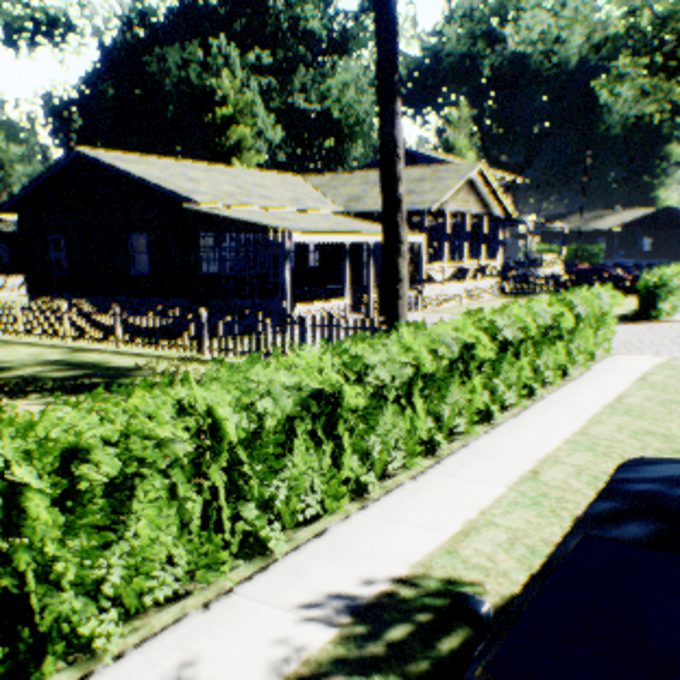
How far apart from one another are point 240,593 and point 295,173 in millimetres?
64304

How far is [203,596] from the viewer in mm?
5619

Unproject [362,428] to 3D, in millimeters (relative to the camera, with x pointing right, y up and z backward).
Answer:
(251, -1053, -7997)

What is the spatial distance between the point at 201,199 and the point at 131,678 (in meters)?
23.3

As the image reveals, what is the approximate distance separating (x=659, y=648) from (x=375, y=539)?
425cm

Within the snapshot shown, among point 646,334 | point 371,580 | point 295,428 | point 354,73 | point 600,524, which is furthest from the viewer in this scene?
point 354,73

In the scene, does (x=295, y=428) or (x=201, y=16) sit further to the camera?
(x=201, y=16)

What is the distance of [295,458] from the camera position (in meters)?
6.67

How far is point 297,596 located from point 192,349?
50.0 ft

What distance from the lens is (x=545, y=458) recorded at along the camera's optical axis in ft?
32.0

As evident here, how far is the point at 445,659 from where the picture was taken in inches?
186

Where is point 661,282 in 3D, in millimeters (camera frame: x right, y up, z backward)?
(12166, 1895, -28366)

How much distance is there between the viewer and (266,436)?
6590 millimetres

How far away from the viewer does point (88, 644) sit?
4620 mm

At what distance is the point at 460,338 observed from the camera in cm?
1050

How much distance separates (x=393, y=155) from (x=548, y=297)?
4710mm

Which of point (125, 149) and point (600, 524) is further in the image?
point (125, 149)

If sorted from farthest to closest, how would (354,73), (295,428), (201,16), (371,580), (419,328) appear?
(201,16), (354,73), (419,328), (295,428), (371,580)

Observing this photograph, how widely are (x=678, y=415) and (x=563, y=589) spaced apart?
407 inches

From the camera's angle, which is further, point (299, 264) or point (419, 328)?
point (299, 264)

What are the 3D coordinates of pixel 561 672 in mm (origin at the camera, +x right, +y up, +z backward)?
(953, -1431, -2844)

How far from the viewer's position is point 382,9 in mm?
16639

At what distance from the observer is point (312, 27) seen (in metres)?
68.3
